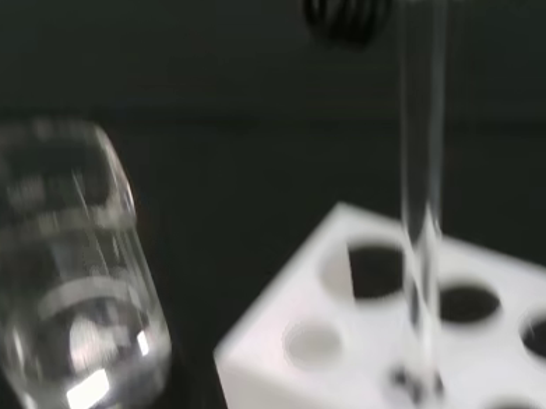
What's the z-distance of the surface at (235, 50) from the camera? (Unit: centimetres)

About 54.8 cm

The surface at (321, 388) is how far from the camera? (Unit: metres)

About 0.226 m

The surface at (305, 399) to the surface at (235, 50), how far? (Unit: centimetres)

About 35.8 cm

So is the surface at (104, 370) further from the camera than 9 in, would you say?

Yes

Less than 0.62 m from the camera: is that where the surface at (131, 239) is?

Yes

